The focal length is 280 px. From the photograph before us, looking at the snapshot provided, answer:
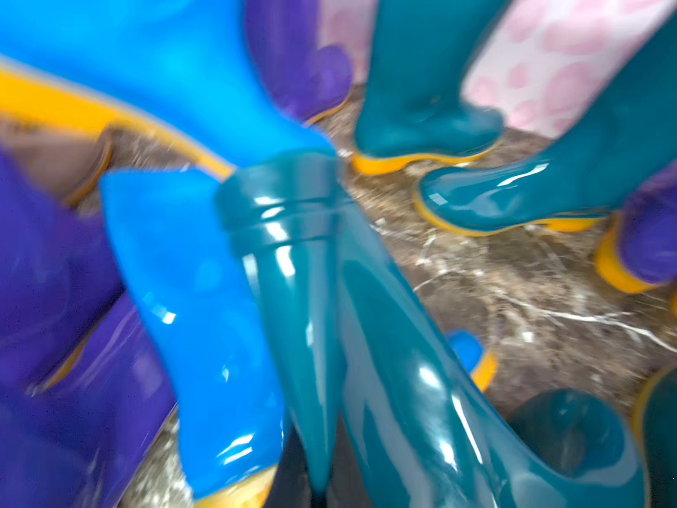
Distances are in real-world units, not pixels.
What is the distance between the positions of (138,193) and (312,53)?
0.830 feet

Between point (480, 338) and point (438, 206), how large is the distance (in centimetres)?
14.1

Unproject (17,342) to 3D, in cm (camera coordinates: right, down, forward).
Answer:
(-21.2, 5.5, 16.8)

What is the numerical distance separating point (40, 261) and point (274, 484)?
0.22 m

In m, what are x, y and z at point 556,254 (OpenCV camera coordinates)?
(0.268, 0.000, 0.380)

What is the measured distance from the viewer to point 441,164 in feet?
1.42

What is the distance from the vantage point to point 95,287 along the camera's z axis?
21.3 centimetres

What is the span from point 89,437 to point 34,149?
281 mm

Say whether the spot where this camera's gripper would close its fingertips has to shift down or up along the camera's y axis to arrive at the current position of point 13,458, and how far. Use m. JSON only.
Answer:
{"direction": "down", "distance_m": 0.030}

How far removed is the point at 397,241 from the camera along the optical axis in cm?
35.3

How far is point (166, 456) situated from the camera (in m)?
0.21

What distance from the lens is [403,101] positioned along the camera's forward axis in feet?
1.06

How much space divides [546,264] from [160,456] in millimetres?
445

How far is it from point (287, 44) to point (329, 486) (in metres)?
0.35

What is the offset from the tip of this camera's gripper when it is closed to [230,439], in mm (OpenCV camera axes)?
(-64, 64, 88)

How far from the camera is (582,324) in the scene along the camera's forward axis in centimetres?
33.7

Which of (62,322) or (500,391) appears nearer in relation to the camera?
(62,322)

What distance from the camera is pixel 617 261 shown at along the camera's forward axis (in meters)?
0.35

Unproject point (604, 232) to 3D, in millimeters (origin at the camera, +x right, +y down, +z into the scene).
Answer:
(348, -27, 410)

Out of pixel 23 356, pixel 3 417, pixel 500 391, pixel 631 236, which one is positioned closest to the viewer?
pixel 3 417

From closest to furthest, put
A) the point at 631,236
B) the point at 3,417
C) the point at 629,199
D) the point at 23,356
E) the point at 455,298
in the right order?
1. the point at 3,417
2. the point at 23,356
3. the point at 455,298
4. the point at 631,236
5. the point at 629,199

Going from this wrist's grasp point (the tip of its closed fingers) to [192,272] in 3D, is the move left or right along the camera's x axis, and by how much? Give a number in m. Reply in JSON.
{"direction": "left", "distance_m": 0.109}

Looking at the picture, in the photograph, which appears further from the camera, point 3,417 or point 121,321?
point 121,321

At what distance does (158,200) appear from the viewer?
0.24 m

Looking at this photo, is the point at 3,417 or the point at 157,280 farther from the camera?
the point at 157,280

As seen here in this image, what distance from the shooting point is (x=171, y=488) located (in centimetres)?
20.6

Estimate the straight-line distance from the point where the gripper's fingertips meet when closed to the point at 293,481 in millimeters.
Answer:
33
